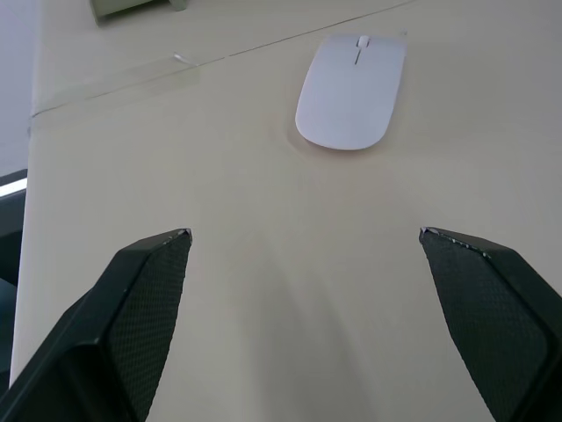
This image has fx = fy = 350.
* **the surface at 542,301 range from camera:** 6.1 cm
* **the surface at 333,280 depth:** 17.0 cm
* **the surface at 471,269 range from camera:** 7.6 cm
* **the surface at 34,227 or the surface at 253,231 farther away:** The surface at 34,227
